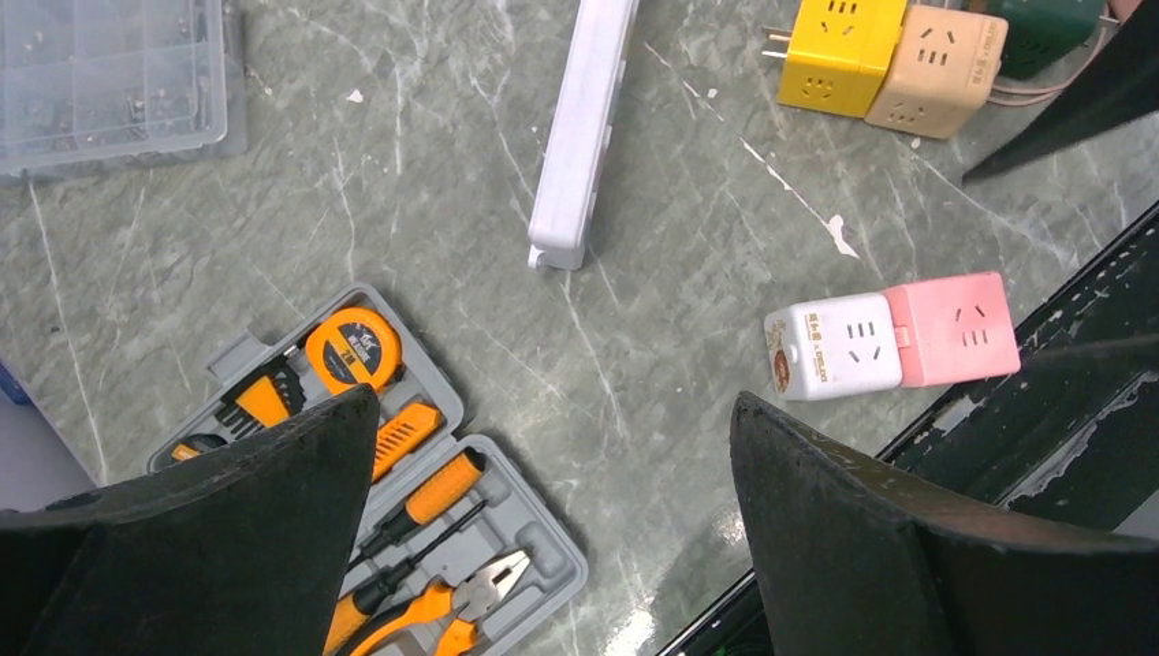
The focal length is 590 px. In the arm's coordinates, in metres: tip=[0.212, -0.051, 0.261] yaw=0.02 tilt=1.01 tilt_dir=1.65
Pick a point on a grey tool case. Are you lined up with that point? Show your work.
Grey tool case: pixel (513, 525)
Where the gripper would land if it went straight down: (602, 403)
Error right in the picture: about -0.058 m
Error up in the picture: about -0.080 m
Picture right, in the arm's axes = (cos(yaw), sin(yaw)) = (cos(0.02), sin(0.02)) = (1.000, 0.020)
Picture up, in the arm's axes = (-sin(yaw), cos(yaw)) = (-0.020, 1.000)
Move = error right * picture right + error up * picture up = -0.058 * (1.000, 0.020) + (-0.080) * (-0.020, 1.000) = (-0.056, -0.081) m
Target = tip + move = (0.212, -0.051) + (-0.056, -0.081) = (0.156, -0.132) m
Length of the move = sqrt((-0.056)^2 + (-0.081)^2) = 0.098 m
Lined up (within 0.02 m)? 0.098 >= 0.02, so no
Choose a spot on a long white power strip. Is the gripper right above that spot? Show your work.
Long white power strip: pixel (593, 71)
Where the gripper would land if it went straight down: (602, 403)
Error right in the picture: about -0.002 m
Error up in the picture: about 0.190 m
Picture right, in the arm's axes = (cos(yaw), sin(yaw)) = (cos(0.02), sin(0.02)) = (1.000, 0.020)
Picture up, in the arm's axes = (-sin(yaw), cos(yaw)) = (-0.020, 1.000)
Move = error right * picture right + error up * picture up = -0.002 * (1.000, 0.020) + 0.190 * (-0.020, 1.000) = (-0.006, 0.190) m
Target = tip + move = (0.212, -0.051) + (-0.006, 0.190) = (0.206, 0.139) m
Length of the move = sqrt((-0.006)^2 + 0.190^2) = 0.190 m
Lined up (within 0.02 m)? 0.190 >= 0.02, so no
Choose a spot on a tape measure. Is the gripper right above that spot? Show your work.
Tape measure: pixel (351, 345)
Where the gripper would land if it went straight down: (602, 403)
Error right in the picture: about -0.164 m
Error up in the picture: about 0.036 m
Picture right, in the arm's axes = (cos(yaw), sin(yaw)) = (cos(0.02), sin(0.02)) = (1.000, 0.020)
Picture up, in the arm's axes = (-sin(yaw), cos(yaw)) = (-0.020, 1.000)
Move = error right * picture right + error up * picture up = -0.164 * (1.000, 0.020) + 0.036 * (-0.020, 1.000) = (-0.165, 0.033) m
Target = tip + move = (0.212, -0.051) + (-0.165, 0.033) = (0.047, -0.018) m
Length of the move = sqrt((-0.165)^2 + 0.033^2) = 0.168 m
Lined up (within 0.02 m)? 0.168 >= 0.02, so no
